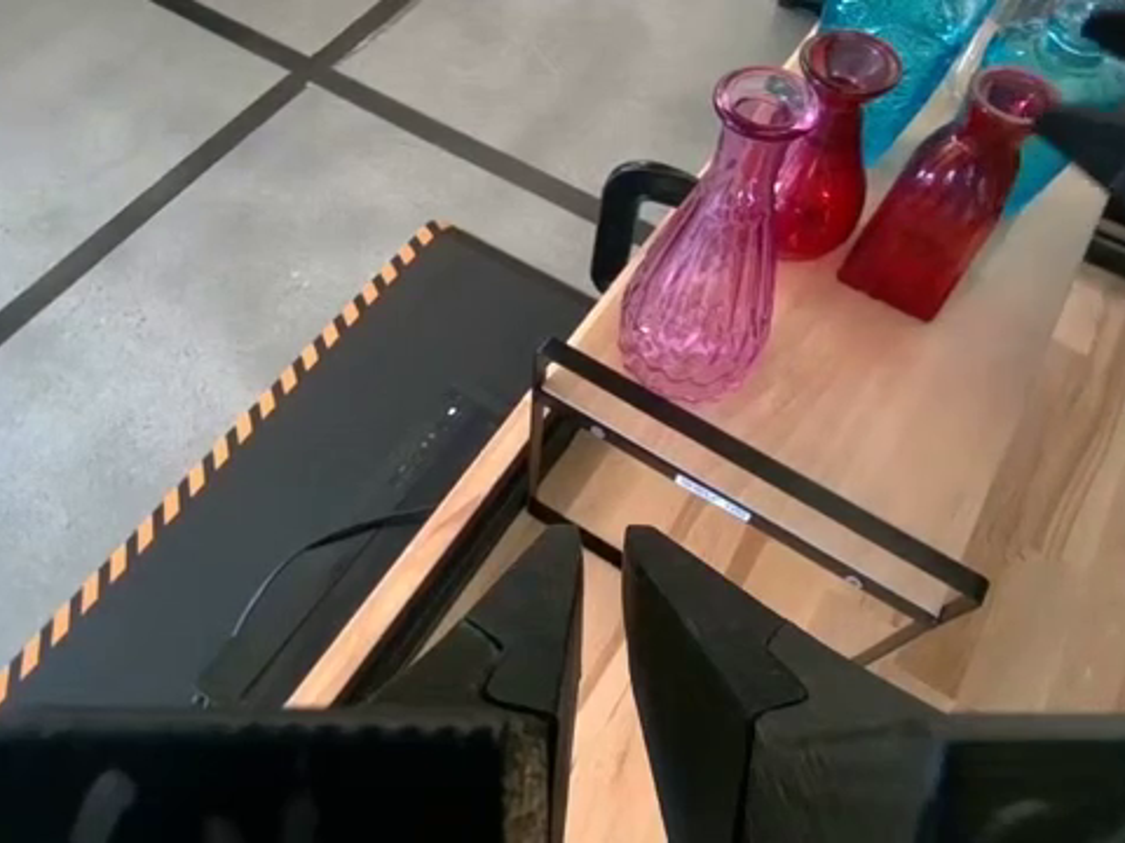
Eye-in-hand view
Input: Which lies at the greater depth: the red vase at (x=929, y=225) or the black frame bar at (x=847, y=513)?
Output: red vase
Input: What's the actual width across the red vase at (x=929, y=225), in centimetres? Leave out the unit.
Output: 4.6
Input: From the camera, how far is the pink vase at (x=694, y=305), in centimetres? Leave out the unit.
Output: 31.0
